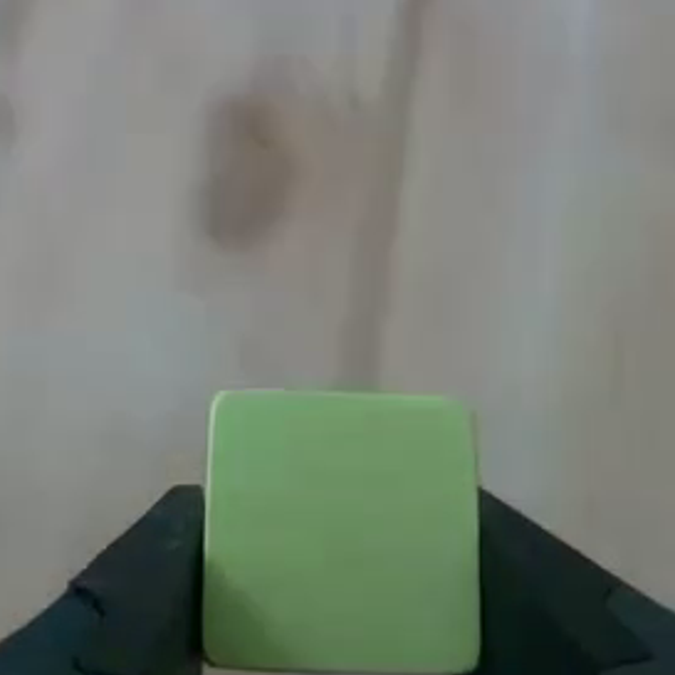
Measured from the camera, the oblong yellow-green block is 3 inches away.
